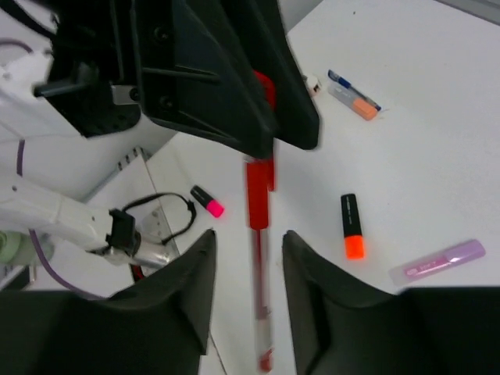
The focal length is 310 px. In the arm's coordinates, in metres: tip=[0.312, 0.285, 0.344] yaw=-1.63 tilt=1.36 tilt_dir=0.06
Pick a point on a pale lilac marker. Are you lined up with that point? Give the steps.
Pale lilac marker: pixel (469, 250)
Spot straight below the gripper: (372, 308)
Error right in the picture ≈ 0.134 m
Error up in the picture ≈ 0.061 m
Picture right, in the arm's axes = (cos(yaw), sin(yaw)) = (cos(-1.63), sin(-1.63)) = (-0.059, -0.998)
Picture up, in the arm's axes = (-sin(yaw), cos(yaw)) = (0.998, -0.059)
Move = error right * picture right + error up * picture up = 0.134 * (-0.059, -0.998) + 0.061 * (0.998, -0.059) = (0.053, -0.137) m
Target = tip + move = (0.312, 0.285) + (0.053, -0.137) = (0.365, 0.148) m
Distance to move = sqrt(0.053^2 + (-0.137)^2) = 0.147 m
Lined up (within 0.02 m)? 0.147 >= 0.02, so no
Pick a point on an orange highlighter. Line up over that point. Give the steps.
Orange highlighter: pixel (353, 236)
Spot straight below the gripper: (372, 308)
Error right in the picture ≈ -0.008 m
Error up in the picture ≈ 0.103 m
Picture right, in the arm's axes = (cos(yaw), sin(yaw)) = (cos(-1.63), sin(-1.63)) = (-0.059, -0.998)
Picture up, in the arm's axes = (-sin(yaw), cos(yaw)) = (0.998, -0.059)
Move = error right * picture right + error up * picture up = -0.008 * (-0.059, -0.998) + 0.103 * (0.998, -0.059) = (0.103, 0.002) m
Target = tip + move = (0.312, 0.285) + (0.103, 0.002) = (0.415, 0.287) m
Distance to move = sqrt(0.103^2 + 0.002^2) = 0.103 m
Lined up before the move (within 0.02 m)? 0.103 >= 0.02, so no
